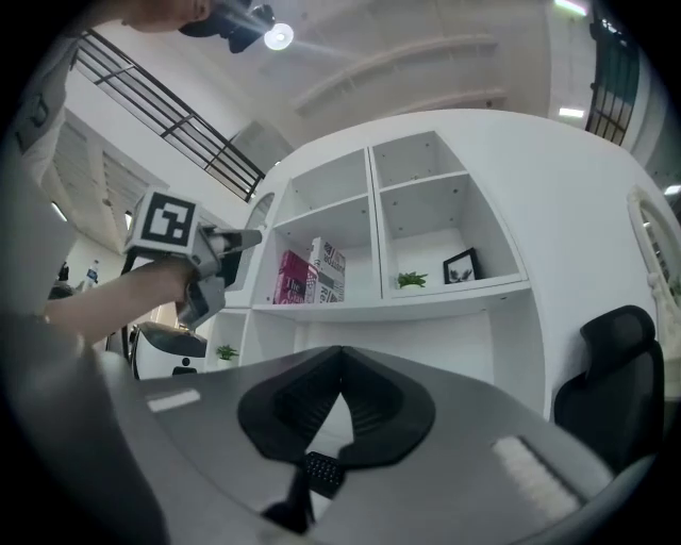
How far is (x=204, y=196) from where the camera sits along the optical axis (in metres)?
1.42

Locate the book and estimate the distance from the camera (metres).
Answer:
[328, 270], 0.555 metres

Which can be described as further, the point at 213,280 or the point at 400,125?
the point at 400,125

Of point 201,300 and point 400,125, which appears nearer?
point 201,300

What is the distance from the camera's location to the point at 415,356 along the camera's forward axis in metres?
0.44

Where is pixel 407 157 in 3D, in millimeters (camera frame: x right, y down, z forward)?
(269, -471, 565)

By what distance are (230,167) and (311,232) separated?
2552 mm

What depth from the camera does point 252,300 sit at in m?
0.46

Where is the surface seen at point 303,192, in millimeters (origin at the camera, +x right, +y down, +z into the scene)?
(-206, -405, 780)

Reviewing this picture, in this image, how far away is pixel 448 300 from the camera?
0.25 metres

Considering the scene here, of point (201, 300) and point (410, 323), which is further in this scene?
point (410, 323)

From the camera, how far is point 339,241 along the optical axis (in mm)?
654

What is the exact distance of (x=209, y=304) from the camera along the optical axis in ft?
0.54

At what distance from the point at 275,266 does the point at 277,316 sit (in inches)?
7.28

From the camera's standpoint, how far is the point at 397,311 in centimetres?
34.8

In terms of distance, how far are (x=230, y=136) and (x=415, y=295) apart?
368.6cm

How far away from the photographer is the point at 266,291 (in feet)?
1.71

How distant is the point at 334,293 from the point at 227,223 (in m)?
1.90
